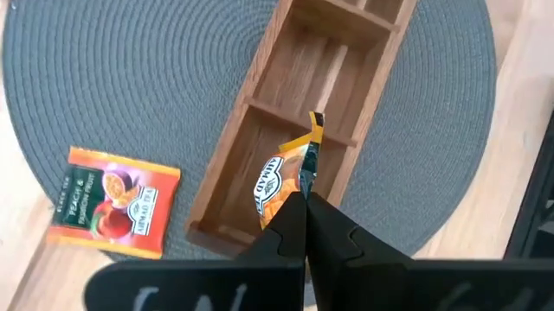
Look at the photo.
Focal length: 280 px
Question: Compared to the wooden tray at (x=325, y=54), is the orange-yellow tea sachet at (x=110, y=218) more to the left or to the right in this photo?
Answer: left

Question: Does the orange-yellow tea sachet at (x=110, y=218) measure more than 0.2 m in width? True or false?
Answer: False.

